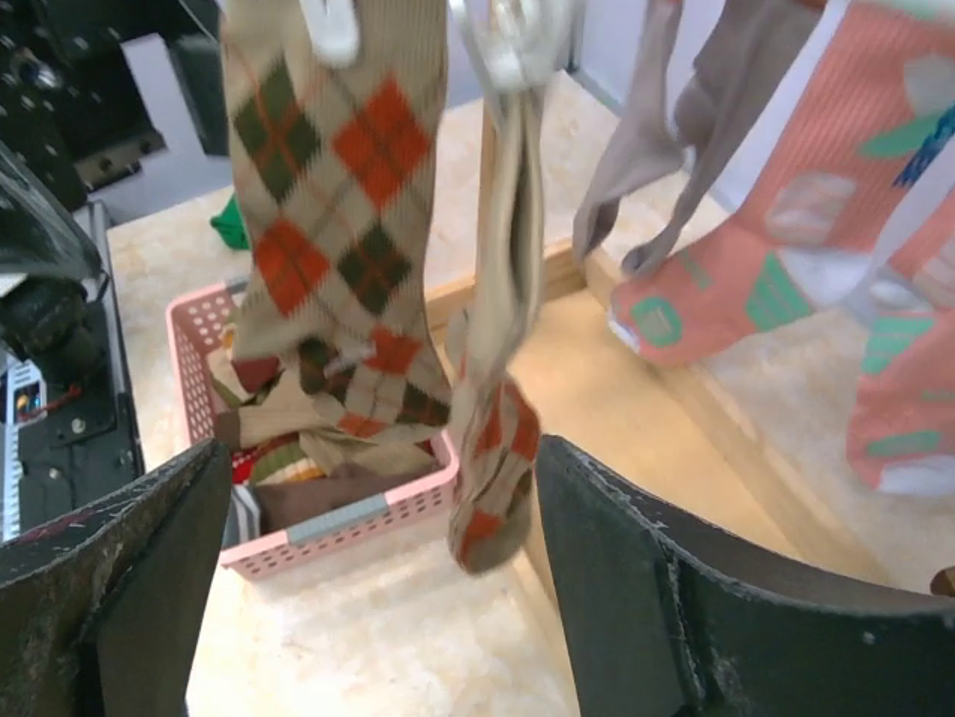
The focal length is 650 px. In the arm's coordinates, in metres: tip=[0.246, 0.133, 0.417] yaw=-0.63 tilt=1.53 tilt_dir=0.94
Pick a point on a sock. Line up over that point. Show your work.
Sock: pixel (772, 267)
Going straight down, the gripper lands: below the picture
Gap right in the picture ≈ 0.250 m
Gap up in the picture ≈ 0.255 m
Picture right, in the arm's axes = (cos(yaw), sin(yaw)) = (cos(-0.63), sin(-0.63)) = (0.808, -0.589)
Picture up, in the arm's axes = (-sin(yaw), cos(yaw)) = (0.589, 0.808)
Move = gap right × picture right + gap up × picture up = 0.250 × (0.808, -0.589) + 0.255 × (0.589, 0.808) = (0.352, 0.059) m
New position = tip + move = (0.246, 0.133) + (0.352, 0.059) = (0.598, 0.192) m
Length of the move = √(0.352² + 0.059²) = 0.357 m
Lined up to begin with (within 0.02 m)? 0.357 ≥ 0.02, so no
